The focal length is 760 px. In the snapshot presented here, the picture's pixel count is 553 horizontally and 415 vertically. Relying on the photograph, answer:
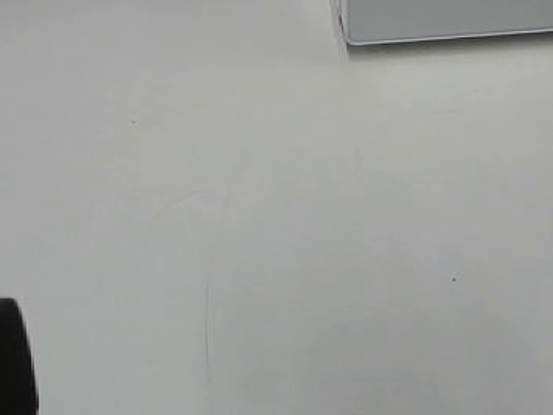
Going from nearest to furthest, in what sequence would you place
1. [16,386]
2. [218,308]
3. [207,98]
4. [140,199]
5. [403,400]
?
[16,386]
[403,400]
[218,308]
[140,199]
[207,98]

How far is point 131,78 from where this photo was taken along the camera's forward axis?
53.2 cm

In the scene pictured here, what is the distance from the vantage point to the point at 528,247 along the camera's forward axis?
42.1 centimetres

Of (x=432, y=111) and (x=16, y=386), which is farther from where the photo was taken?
(x=432, y=111)

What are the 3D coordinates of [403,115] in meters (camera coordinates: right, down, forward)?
(0.082, -0.060, 0.492)

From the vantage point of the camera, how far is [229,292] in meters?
0.42

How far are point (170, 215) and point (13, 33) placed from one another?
0.713ft

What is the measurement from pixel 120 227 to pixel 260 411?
0.14 metres

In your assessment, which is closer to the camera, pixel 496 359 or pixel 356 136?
pixel 496 359

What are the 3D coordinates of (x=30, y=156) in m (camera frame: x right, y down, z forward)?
(-0.153, -0.032, 0.493)

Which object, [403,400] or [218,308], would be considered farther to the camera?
[218,308]

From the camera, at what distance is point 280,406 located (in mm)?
376

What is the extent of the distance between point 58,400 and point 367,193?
7.87 inches

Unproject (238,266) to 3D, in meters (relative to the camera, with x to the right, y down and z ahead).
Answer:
(-0.021, 0.033, 0.428)

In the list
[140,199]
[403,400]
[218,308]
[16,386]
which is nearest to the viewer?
[16,386]

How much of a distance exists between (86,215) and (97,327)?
0.252 feet

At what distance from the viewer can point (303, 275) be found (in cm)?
42.1

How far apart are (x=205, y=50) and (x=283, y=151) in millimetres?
115

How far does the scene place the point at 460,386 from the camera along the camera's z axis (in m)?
0.37

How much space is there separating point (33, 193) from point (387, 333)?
0.23 meters

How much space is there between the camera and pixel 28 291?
43.0cm

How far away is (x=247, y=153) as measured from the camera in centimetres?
48.2

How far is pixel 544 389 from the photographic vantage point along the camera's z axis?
0.37m
